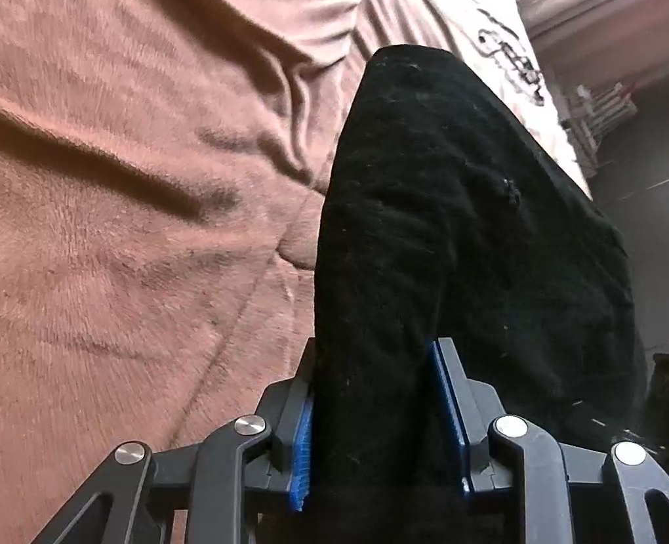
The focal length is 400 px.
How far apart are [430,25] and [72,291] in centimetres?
49.7

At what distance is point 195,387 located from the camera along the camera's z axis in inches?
6.25

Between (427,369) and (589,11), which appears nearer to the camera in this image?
(427,369)

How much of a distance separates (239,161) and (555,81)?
5.723ft

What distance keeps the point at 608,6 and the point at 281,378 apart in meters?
1.800

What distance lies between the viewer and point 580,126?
1.414 m

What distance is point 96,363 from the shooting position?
0.134 metres

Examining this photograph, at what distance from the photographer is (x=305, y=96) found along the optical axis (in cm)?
25.7

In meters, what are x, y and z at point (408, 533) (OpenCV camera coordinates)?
(0.019, 0.074, 0.096)

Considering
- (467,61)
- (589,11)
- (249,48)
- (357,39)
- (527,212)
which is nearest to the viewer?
(527,212)

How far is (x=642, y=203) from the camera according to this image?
1.370m

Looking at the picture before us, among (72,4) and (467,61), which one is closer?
(72,4)

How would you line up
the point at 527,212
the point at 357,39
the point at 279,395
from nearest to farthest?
1. the point at 279,395
2. the point at 527,212
3. the point at 357,39

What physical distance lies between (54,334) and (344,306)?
0.111m

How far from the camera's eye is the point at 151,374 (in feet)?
0.487

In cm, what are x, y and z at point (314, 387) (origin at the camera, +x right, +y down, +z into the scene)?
(-0.6, 3.0, 10.4)

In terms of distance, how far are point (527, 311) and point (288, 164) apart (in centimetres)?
15.8

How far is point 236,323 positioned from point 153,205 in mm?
66

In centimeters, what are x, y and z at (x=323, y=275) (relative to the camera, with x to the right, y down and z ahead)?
(-0.3, 0.1, 11.6)

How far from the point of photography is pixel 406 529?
0.315 feet

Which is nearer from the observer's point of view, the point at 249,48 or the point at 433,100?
the point at 433,100

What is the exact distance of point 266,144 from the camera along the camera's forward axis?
0.225 meters

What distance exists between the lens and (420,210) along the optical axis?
0.124 meters
